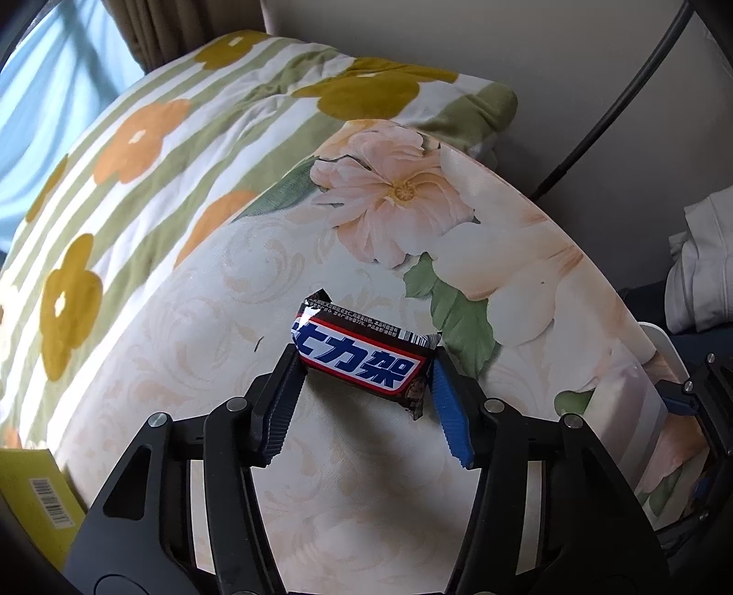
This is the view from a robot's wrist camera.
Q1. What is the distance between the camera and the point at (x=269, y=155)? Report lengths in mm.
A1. roughly 338 mm

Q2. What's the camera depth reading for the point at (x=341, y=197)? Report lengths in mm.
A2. roughly 156 mm

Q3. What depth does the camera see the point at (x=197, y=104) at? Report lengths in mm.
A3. roughly 454 mm

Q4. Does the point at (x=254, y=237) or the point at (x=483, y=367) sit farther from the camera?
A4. the point at (x=254, y=237)

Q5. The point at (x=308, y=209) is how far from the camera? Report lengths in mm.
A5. roughly 154 mm

